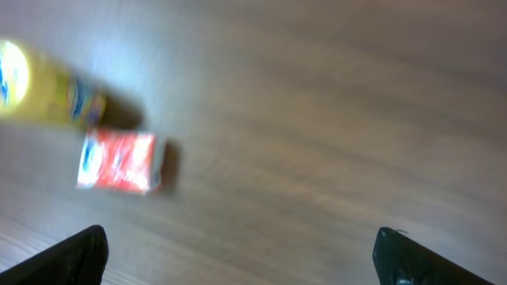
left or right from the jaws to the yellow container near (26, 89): left
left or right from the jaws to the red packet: left
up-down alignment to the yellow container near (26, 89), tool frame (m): 0.023 up
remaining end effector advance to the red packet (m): 0.141
